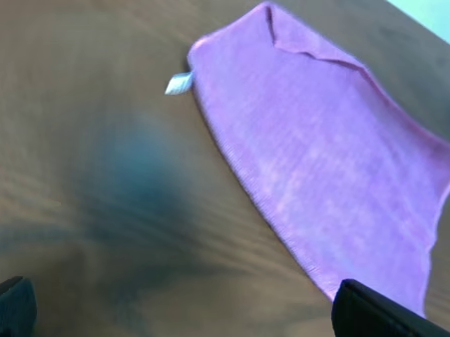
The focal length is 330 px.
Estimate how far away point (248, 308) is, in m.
0.221
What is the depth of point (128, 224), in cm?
20.8
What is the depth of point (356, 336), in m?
0.082
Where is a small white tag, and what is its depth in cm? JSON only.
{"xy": [180, 85], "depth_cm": 27.2}
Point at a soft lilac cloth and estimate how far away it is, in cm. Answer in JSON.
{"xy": [348, 173], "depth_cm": 32.3}
